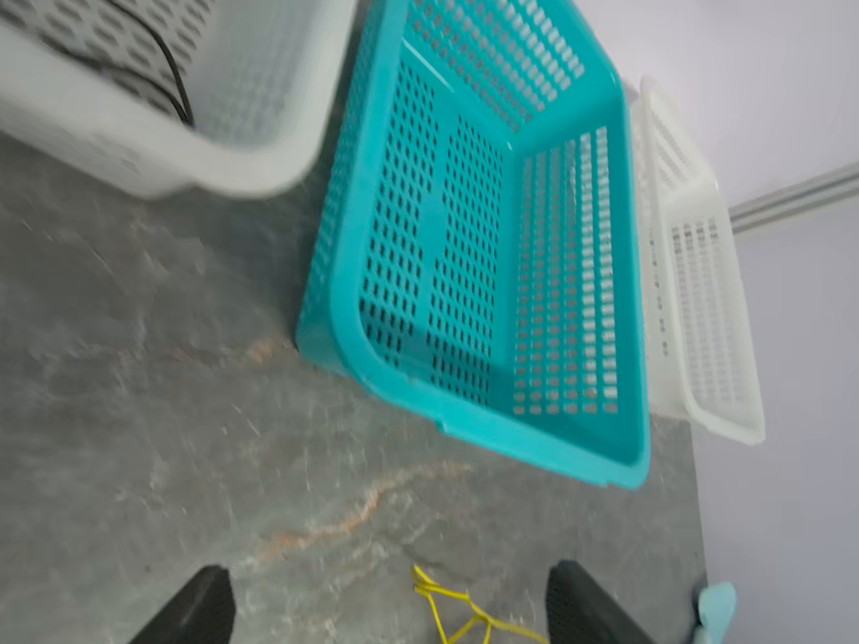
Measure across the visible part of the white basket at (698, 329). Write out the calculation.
Real size ≈ 35.4 cm
Opposite edges: (672, 103), (709, 429)
Apparent size = √((709 - 672)² + (429 - 103)²) = 328 px
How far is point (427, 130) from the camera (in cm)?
36.8
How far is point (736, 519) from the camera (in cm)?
63.8
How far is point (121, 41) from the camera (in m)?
0.219
